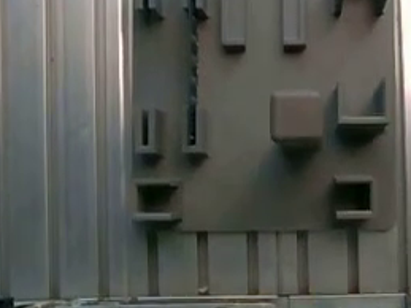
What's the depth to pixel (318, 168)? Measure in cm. 48.7 centimetres.
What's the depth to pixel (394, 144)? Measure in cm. 48.0 centimetres.
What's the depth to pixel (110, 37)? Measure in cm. 53.3 centimetres.
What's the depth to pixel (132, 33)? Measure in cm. 52.2 centimetres.
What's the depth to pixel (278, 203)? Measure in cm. 49.1 centimetres.
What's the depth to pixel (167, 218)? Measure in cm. 47.0 centimetres.
